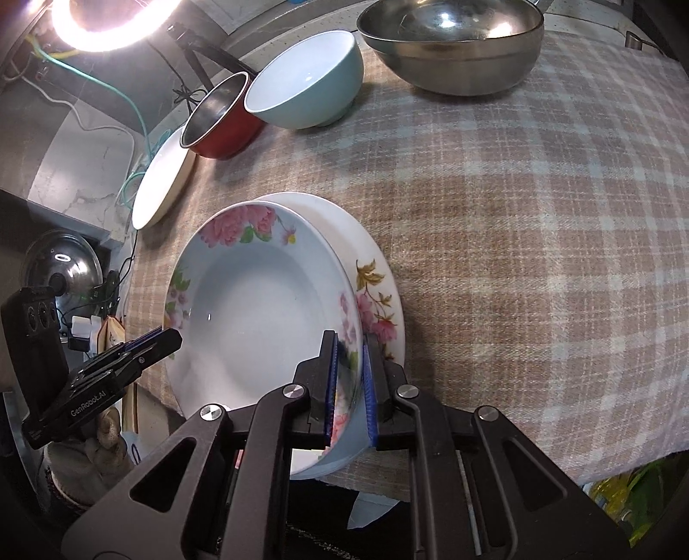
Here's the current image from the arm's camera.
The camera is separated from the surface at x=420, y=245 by 16 centimetres.
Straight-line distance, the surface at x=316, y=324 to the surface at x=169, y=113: 68 centimetres.
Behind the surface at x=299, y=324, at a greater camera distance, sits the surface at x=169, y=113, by 30 centimetres.
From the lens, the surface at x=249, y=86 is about 21 centimetres away.
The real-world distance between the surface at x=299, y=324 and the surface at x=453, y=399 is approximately 10 centimetres.
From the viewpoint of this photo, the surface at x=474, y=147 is 15 centimetres away.
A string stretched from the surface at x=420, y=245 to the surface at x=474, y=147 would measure 8 centimetres.
